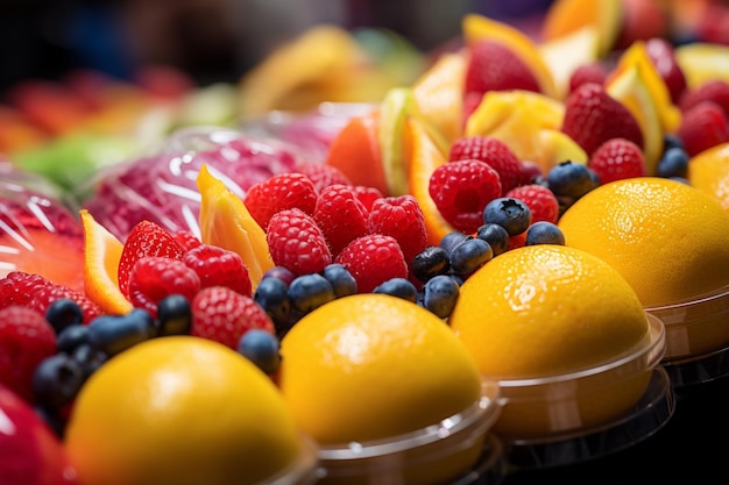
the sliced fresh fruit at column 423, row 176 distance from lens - 23 in
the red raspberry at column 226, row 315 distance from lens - 18 in
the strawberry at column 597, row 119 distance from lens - 25 in
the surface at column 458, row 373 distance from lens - 17 in
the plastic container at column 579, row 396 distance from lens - 18 in
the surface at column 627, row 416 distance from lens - 19 in
